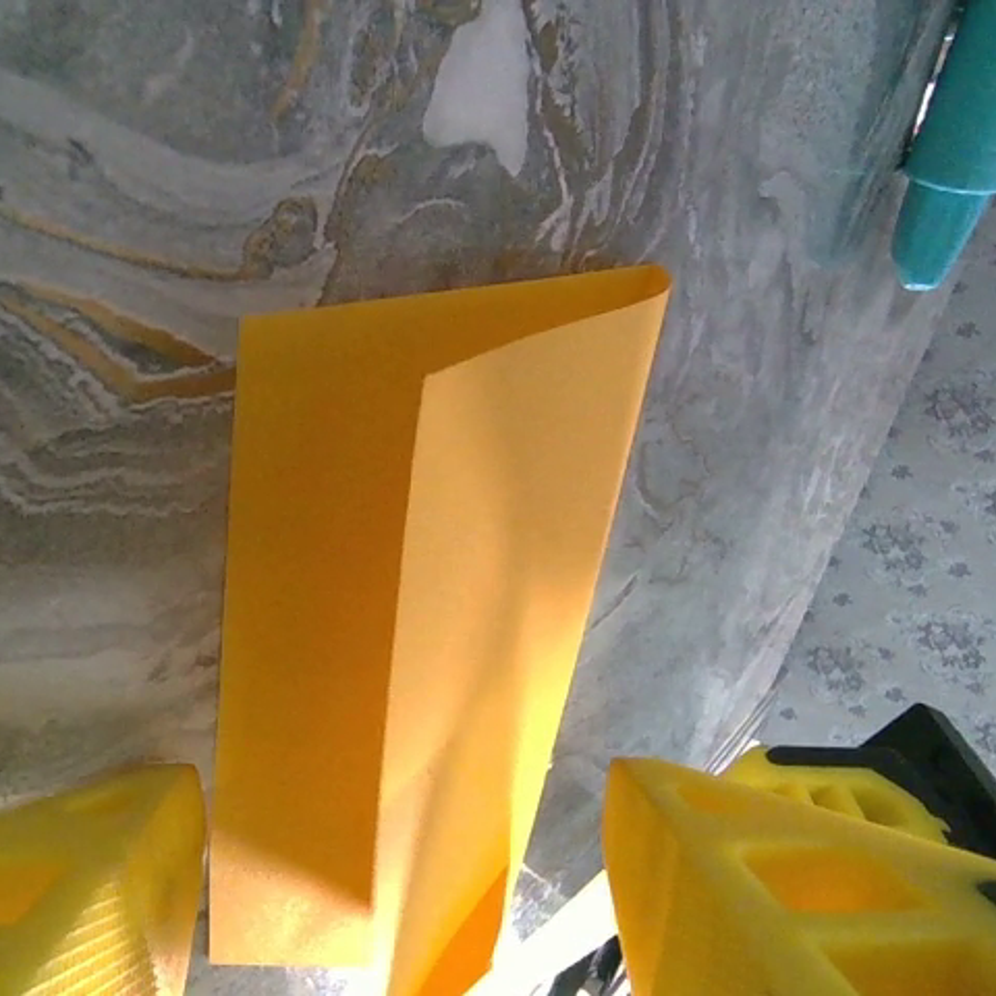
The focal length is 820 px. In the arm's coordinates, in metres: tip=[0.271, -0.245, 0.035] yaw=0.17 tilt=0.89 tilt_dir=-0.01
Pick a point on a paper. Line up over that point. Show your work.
Paper: at (343, 745)
Going straight down, the gripper lands at: (322, 750)
Gap right in the picture ≈ 0.002 m
Gap up in the picture ≈ 0.000 m
Picture right, in the arm's axes = (cos(yaw), sin(yaw)) = (cos(0.17), sin(0.17)) = (0.986, 0.169)
Picture up, in the arm's axes = (-sin(yaw), cos(yaw)) = (-0.169, 0.986)
Move = gap right × picture right + gap up × picture up = 0.002 × (0.986, 0.169) + 0.000 × (-0.169, 0.986) = (0.002, 0.000) m
Goal = tip + move = (0.271, -0.245) + (0.002, 0.000) = (0.273, -0.245) m
Distance to move = √(0.002² + 0.000²) = 0.002 m
Lined up already (within 0.02 m)? 0.002 < 0.02, so yes
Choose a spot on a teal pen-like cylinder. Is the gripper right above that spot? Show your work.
Teal pen-like cylinder: at (984, 115)
Going straight down, the gripper lands at: (322, 750)
Gap right in the picture ≈ 0.278 m
Gap up in the picture ≈ 0.041 m
Picture right, in the arm's axes = (cos(yaw), sin(yaw)) = (cos(0.17), sin(0.17)) = (0.986, 0.169)
Picture up, in the arm's axes = (-sin(yaw), cos(yaw)) = (-0.169, 0.986)
Move = gap right × picture right + gap up × picture up = 0.278 × (0.986, 0.169) + 0.041 × (-0.169, 0.986) = (0.267, 0.087) m
Goal = tip + move = (0.271, -0.245) + (0.267, 0.087) = (0.538, -0.158) m
Distance to move = √(0.267² + 0.087²) = 0.281 m
Lined up (within 0.02 m)? 0.281 ≥ 0.02, so no
